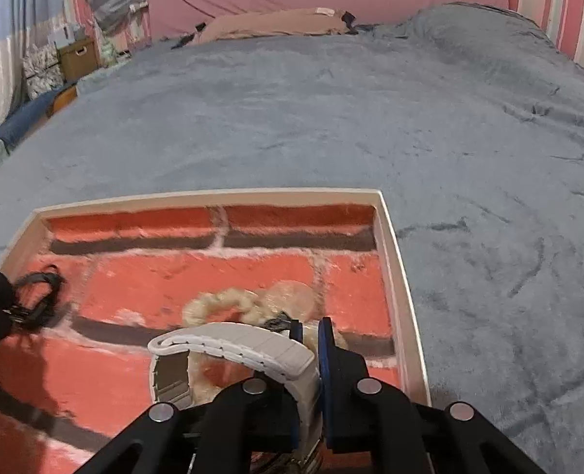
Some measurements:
The point at (269,131) vs the point at (513,413), which is nearer the lens?
Answer:
The point at (513,413), I think.
What depth does the camera see the point at (400,266) at?
Answer:
Roughly 0.155 m.
Please tell me whether the point at (275,439) or the point at (497,353) is farther from the camera.
Answer:
I think the point at (497,353).
How far away does the point at (359,377) sit from the point where this was shot?
Answer:
It's 0.079 m away.
Determine the distance from the point at (275,439) to the point at (497,353).
Answer:
Roughly 0.159 m.
Not the pixel distance, the real one: how far is the point at (269,131) from the point at (318,29)?
Answer:
My estimate is 1.060 m.
Could you estimate how far the point at (318,29) is from the camera?
Answer:
It's 1.068 m away.
